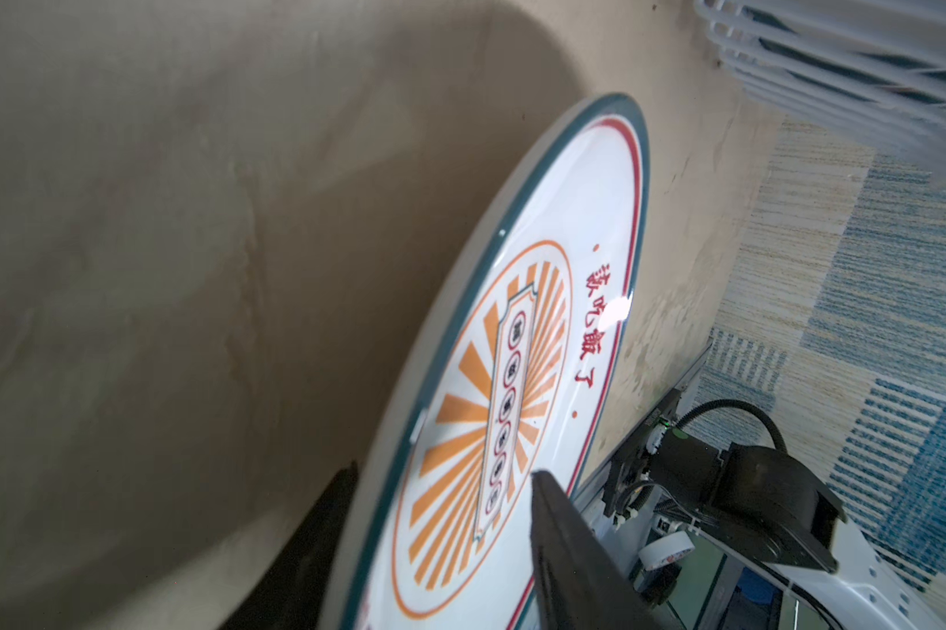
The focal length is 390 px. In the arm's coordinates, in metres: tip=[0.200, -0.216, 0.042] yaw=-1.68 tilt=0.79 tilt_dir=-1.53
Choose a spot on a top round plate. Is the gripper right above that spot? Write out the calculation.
Top round plate: at (492, 415)
Going straight down, the gripper lands at: (412, 469)
Offset right in the picture: about 0.040 m
Offset up in the picture: about -0.009 m (measured in the arm's xy plane; from this camera angle, the point appears above the landing spot)
Picture right, in the arm's axes = (cos(yaw), sin(yaw)) = (cos(-1.68), sin(-1.68)) = (-0.109, -0.994)
Picture up, in the arm's axes = (-sin(yaw), cos(yaw)) = (0.994, -0.109)
Move = offset right * picture right + offset up * picture up = 0.040 * (-0.109, -0.994) + (-0.009) * (0.994, -0.109) = (-0.013, -0.039) m
New position = tip + move = (0.200, -0.216) + (-0.013, -0.039) = (0.187, -0.255) m
Distance to move = sqrt((-0.013)^2 + (-0.039)^2) = 0.041 m
Lined up (within 0.02 m)? 0.041 >= 0.02, so no
